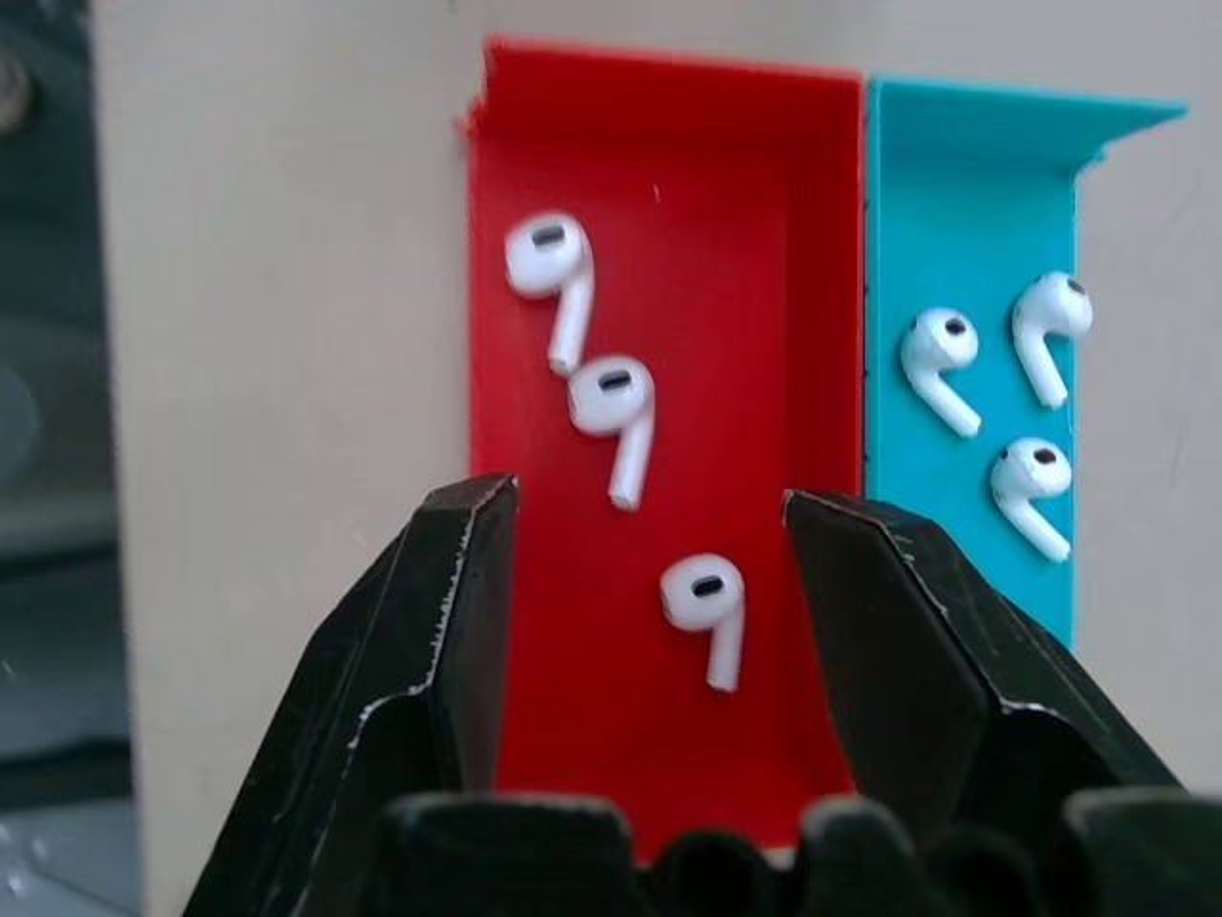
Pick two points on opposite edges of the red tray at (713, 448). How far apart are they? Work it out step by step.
True span ≈ 7.9 cm
Endpoints: (472, 448), (860, 448)
Apparent span = 860 − 472 = 388 px
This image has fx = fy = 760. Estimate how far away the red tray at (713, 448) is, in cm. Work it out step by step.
Distance from the camera = focal length × true span ÷ apparent span = 760 × 7.9 ÷ 388 = 15.5 cm
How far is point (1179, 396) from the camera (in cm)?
19.2
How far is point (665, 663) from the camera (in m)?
0.165
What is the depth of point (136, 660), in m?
0.148
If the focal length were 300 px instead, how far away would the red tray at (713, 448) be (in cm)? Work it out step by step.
Distance from the camera = focal length × true span ÷ apparent span = 300 × 7.9 ÷ 388 = 6.1 cm
